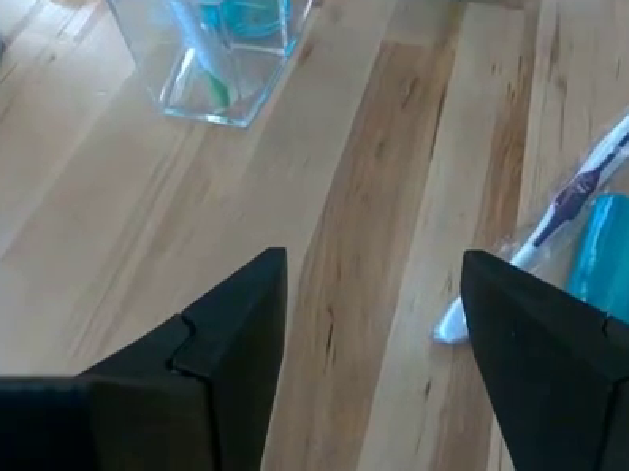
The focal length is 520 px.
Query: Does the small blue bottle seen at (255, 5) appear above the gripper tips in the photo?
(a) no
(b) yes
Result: b
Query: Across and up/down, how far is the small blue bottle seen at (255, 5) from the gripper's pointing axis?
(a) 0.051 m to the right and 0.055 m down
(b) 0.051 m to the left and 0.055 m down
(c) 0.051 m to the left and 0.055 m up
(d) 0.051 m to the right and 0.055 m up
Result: c
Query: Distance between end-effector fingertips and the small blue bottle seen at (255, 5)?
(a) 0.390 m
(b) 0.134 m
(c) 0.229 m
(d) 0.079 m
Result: c
